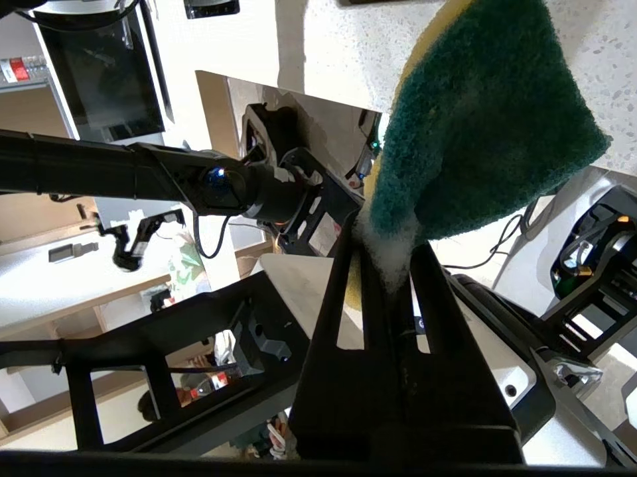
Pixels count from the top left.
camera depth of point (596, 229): 895 mm
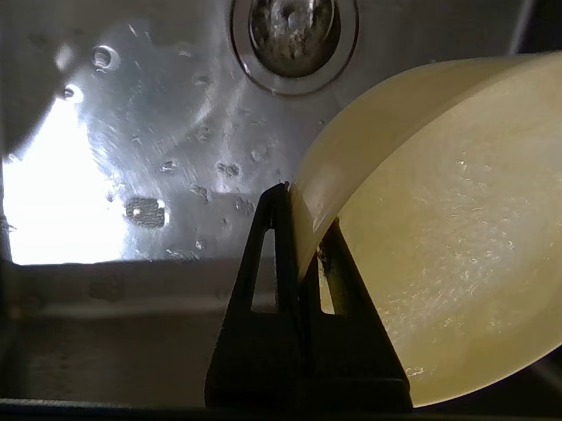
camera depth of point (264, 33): 323 mm
